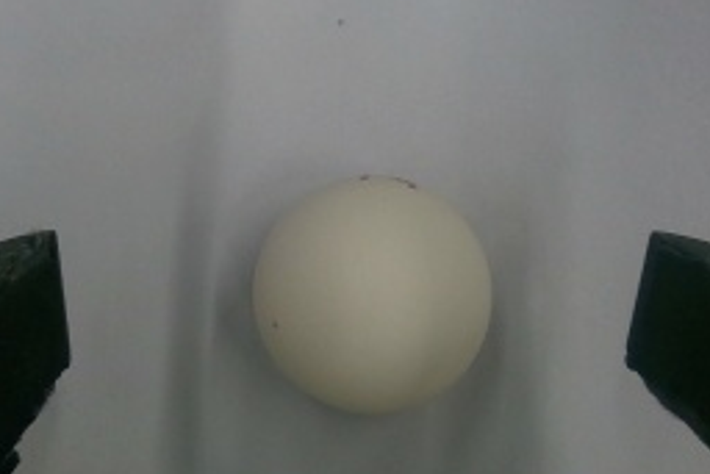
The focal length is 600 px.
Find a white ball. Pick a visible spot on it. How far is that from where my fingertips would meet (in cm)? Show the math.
Where the fingertips would meet: pixel (345, 256), depth ≈ 11.4 cm
White ball: pixel (373, 270), depth ≈ 8.8 cm
Forward = object depth - fingertip depth = 8.8 - 11.4 = -2.6 cm
Right of the fingertips ≈ 0.2 cm
Down from the fingertips ≈ 0.0 cm
Distance = √(forward² + right² + down²) = √((-2.6)² + 0.2² + 0.0²) = 2.6 cm
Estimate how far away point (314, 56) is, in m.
0.131
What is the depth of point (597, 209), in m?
0.124
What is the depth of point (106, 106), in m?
0.134
